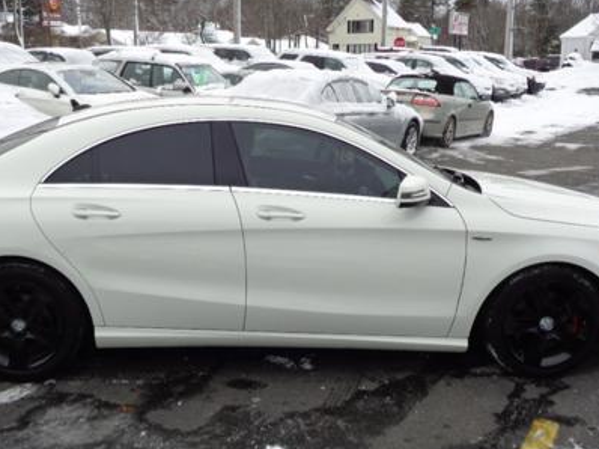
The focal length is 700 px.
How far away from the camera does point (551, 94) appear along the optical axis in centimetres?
3293

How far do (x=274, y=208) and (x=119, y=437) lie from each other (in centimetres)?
140

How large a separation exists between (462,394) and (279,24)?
66685mm

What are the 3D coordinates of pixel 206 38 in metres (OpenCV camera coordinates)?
(-6.67, -13.26, 50.67)

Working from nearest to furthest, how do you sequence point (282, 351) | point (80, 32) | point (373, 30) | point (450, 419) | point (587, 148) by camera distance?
point (450, 419)
point (282, 351)
point (587, 148)
point (80, 32)
point (373, 30)

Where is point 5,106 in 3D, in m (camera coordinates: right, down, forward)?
(-4.13, -1.66, 9.71)

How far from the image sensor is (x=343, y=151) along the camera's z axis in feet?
12.9

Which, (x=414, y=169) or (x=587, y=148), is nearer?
(x=414, y=169)

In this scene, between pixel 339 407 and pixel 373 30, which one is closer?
pixel 339 407

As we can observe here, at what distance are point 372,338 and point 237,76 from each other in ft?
51.1

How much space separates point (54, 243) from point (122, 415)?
0.97m

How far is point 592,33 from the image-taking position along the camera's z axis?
73.7 metres

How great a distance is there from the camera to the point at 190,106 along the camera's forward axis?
13.1 feet

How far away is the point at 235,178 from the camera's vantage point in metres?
3.79

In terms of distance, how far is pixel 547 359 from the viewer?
160 inches

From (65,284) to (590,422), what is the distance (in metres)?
2.85

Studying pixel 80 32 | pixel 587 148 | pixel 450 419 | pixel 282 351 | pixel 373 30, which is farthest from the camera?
pixel 373 30

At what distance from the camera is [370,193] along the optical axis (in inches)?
151

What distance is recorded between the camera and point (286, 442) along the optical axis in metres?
3.29

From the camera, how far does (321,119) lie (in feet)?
13.4

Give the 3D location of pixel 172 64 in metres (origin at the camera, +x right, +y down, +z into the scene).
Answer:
(-2.74, -3.43, 15.13)

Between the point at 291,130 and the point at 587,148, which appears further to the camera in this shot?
the point at 587,148

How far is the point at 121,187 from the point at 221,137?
0.61 metres
